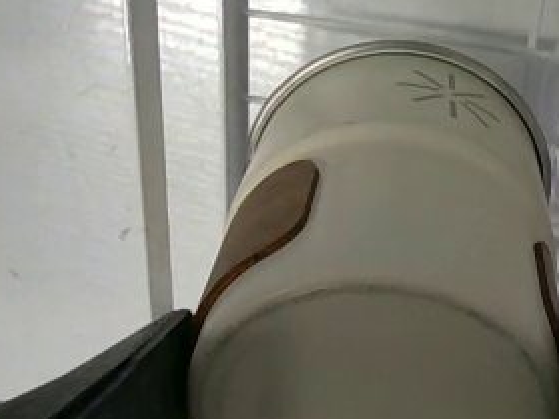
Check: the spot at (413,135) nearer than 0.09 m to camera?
no

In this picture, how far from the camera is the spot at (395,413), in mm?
Estimated at 123 mm.

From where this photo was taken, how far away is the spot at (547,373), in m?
0.119 m, roughly.

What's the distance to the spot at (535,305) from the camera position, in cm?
Roughly 12.6 cm.

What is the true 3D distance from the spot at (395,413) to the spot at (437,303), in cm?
Looks like 2.1 cm.

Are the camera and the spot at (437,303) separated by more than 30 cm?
no

